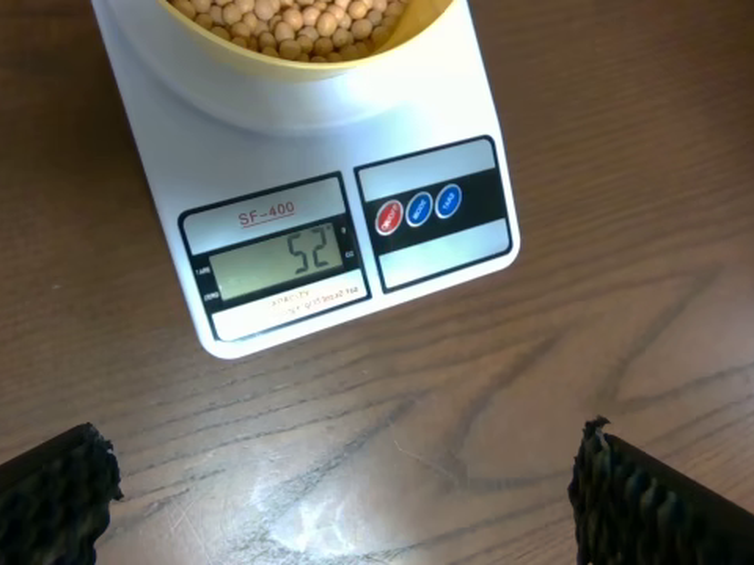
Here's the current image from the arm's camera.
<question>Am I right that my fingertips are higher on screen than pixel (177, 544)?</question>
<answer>yes</answer>
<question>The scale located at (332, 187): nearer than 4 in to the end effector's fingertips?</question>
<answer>no</answer>
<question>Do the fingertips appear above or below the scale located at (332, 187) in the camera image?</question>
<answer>below</answer>
